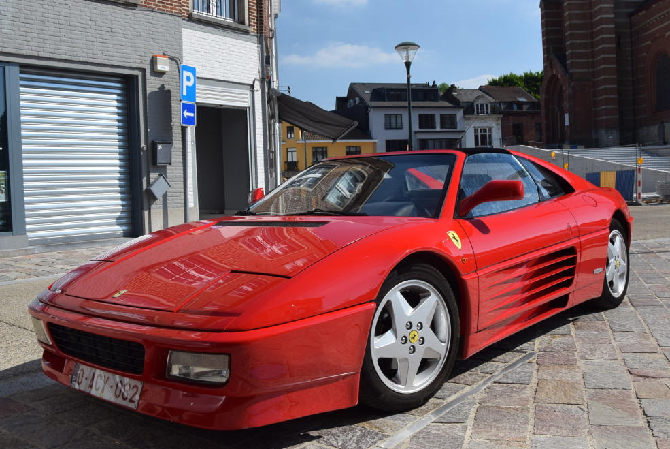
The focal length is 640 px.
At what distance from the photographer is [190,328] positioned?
2271mm

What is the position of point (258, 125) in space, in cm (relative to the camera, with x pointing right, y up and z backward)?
(-169, 219, -1421)

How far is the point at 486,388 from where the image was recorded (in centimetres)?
313

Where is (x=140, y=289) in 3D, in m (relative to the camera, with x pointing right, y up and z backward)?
(-0.79, -0.26, -2.61)

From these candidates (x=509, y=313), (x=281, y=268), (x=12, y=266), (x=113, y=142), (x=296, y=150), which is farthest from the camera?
(x=296, y=150)

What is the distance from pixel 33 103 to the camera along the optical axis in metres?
9.91

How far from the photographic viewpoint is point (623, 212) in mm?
4811

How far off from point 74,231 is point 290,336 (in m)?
9.18

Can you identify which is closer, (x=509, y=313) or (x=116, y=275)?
(x=116, y=275)

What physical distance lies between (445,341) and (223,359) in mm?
1154

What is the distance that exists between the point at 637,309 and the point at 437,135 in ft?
227

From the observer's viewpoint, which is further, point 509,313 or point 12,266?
point 12,266

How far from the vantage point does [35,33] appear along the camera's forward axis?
9690 millimetres

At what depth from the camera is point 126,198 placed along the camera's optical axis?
11313mm

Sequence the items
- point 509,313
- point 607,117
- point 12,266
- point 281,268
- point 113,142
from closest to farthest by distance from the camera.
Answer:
point 281,268
point 509,313
point 12,266
point 113,142
point 607,117

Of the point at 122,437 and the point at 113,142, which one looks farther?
the point at 113,142

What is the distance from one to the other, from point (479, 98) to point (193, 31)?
218 ft

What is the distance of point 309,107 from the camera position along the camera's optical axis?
14889mm

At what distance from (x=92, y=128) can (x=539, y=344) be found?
29.4 ft

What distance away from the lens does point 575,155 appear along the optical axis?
3397 centimetres

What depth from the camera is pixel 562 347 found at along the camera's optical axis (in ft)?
12.5

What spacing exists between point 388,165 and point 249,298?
5.37 ft

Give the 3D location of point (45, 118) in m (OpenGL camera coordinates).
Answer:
(-4.54, 1.67, -10.07)
